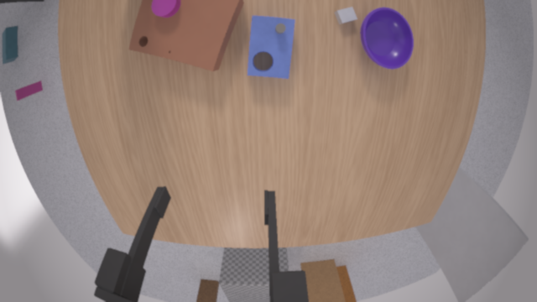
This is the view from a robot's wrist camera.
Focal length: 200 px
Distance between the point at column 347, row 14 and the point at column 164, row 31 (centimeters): 28.9cm
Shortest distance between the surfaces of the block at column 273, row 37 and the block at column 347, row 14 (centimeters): 7.5cm
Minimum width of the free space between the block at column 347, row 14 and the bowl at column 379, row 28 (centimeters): 1.0cm
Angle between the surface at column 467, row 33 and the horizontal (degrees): 0°
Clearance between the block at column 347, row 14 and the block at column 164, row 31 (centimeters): 14.9cm
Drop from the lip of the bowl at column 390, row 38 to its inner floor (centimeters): 3.1cm
